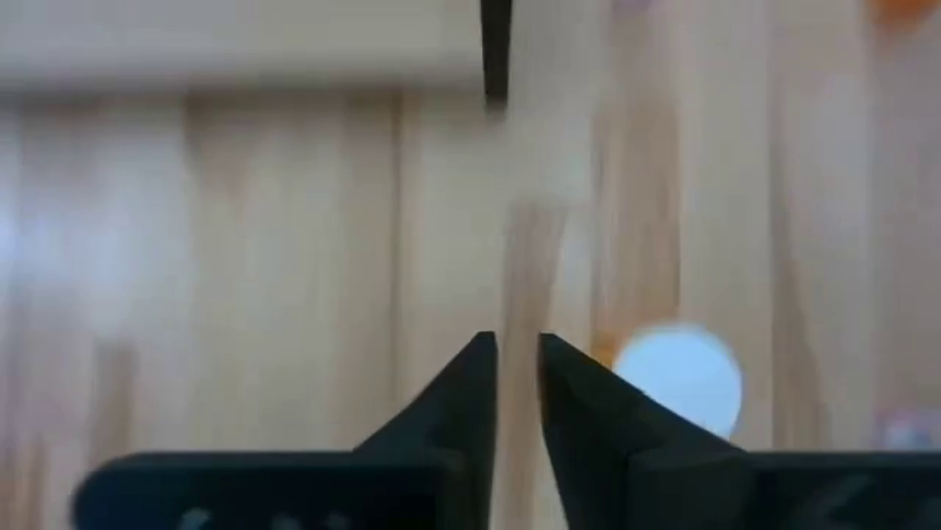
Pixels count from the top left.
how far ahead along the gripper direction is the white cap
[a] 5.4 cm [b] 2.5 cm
a
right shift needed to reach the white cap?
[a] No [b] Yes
b
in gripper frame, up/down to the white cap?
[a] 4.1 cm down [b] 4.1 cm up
a
